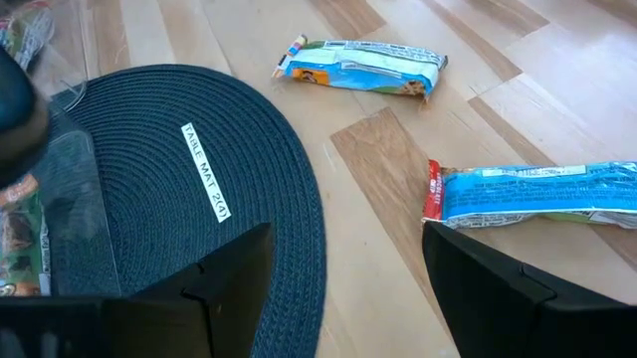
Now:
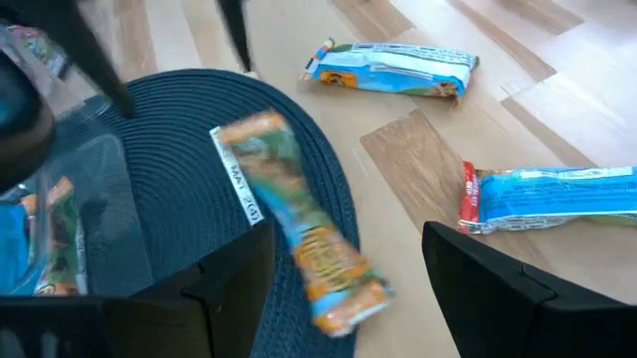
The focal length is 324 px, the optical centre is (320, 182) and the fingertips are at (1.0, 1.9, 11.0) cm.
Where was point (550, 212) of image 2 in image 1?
[508, 209]
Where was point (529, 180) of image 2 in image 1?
[489, 178]
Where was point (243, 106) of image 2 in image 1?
[215, 103]
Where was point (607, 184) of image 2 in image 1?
[562, 182]
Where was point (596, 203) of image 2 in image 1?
[552, 201]
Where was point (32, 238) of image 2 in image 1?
out of view
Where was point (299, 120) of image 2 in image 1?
[270, 118]
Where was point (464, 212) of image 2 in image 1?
[427, 209]
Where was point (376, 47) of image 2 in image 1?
[348, 44]
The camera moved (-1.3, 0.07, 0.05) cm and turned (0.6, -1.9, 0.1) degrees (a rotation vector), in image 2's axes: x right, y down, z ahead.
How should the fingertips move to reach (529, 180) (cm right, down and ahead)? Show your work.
In image 1: (489, 178)
Lens distortion: small
With the camera's turn undone = (489, 178) rotated by (-0.6, 1.9, -0.1) degrees = (503, 181)
Parallax in x = 503 - 529 = -26 px
Pixels from centre = 503 - 320 = 183 px
Depth = (focal length × move right - pixels from centre × move ahead) / parallax = (324 × (-1.3) - 183 × 0.05) / (-26) = (-421.2 - 9.15) / (-26) = -430.35 / (-26) = 16.6 cm
Right of the camera = (x - centre x) × depth / focal length = (529 - 320) × 16.6 / 324 = 10.7 cm
Down from the camera = (y - centre y) × depth / focal length = (180 - 182) × 16.6 / 324 = -0.1 cm
From the fingertips = (right, down, depth) - fingertips = (10.7, -0.1, 16.6) - (1.0, 1.9, 11.0) = (9.7, -2.0, 5.6) cm
If I closed now, would that point be between the fingertips? no
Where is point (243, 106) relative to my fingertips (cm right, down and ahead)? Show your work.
In image 1: (215, 103)
Lens distortion: small
With the camera's turn undone = (215, 103) rotated by (-0.6, 1.9, -0.1) degrees = (227, 108)
Parallax in x = 227 - 243 = -16 px
Pixels from centre = 227 - 320 = -93 px
Depth = (focal length × move right - pixels from centre × move ahead) / parallax = (324 × (-1.3) - (-93) × 0.05) / (-16) = (-421.2 - (-4.65)) / (-16) = -416.55 / (-16) = 26.0 cm
Right of the camera = (x - centre x) × depth / focal length = (243 - 320) × 26.0 / 324 = -6.2 cm
Down from the camera = (y - centre y) × depth / focal length = (106 - 182) × 26.0 / 324 = -6.1 cm
From the fingertips = (right, down, depth) - fingertips = (-6.2, -6.1, 26.0) - (1.0, 1.9, 11.0) = (-7.2, -8.0, 15.0) cm
If I closed now, would that point be between the fingertips? no
